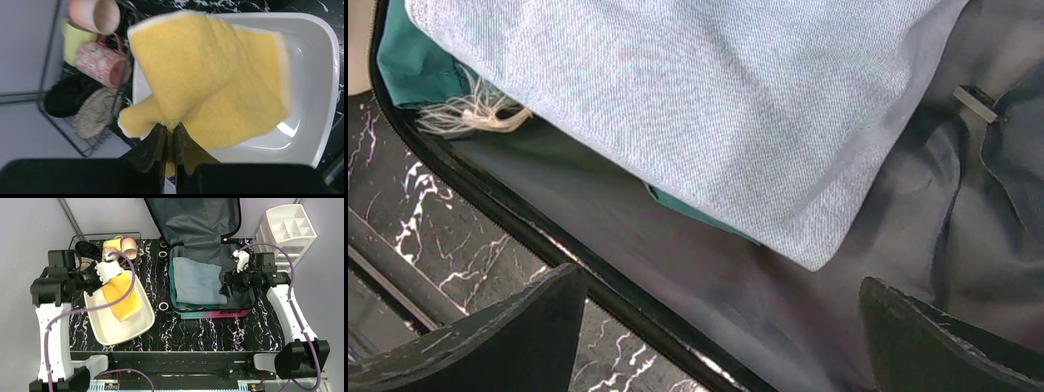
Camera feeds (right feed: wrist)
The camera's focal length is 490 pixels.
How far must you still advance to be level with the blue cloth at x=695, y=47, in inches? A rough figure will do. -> 5 in
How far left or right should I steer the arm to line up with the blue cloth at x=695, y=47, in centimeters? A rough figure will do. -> Left: 1 cm
